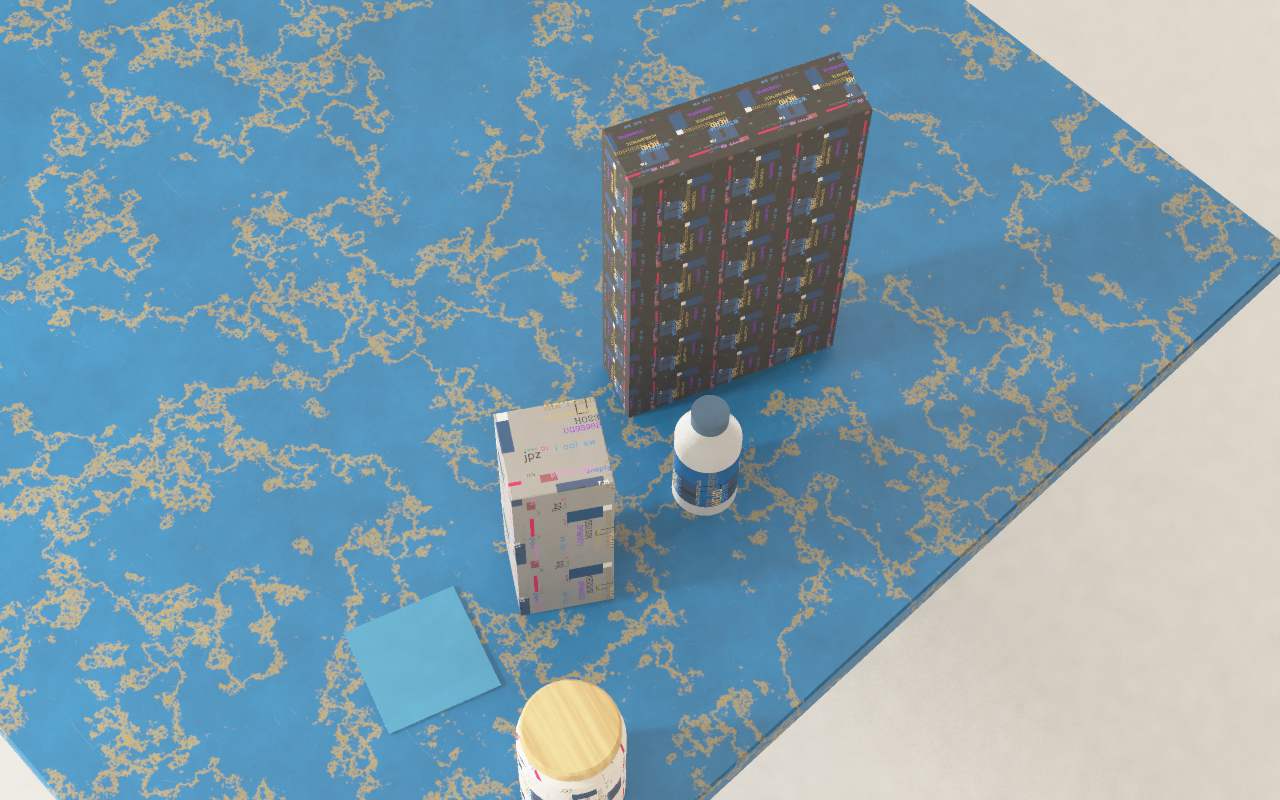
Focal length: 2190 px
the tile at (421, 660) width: 0.09 m
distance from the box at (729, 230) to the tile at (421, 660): 0.41 m
